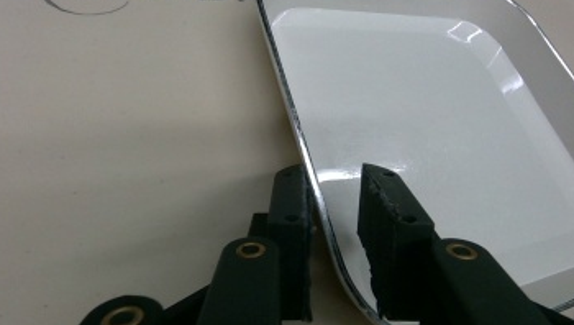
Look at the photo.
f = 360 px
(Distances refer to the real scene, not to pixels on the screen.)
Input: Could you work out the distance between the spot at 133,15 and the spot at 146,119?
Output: roughly 1.9 in
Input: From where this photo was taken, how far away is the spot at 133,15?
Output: roughly 5.7 in
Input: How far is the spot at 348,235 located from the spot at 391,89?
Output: roughly 3.3 in
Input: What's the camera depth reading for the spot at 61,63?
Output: roughly 5.0 in
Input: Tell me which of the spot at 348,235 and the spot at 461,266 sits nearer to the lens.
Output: the spot at 461,266
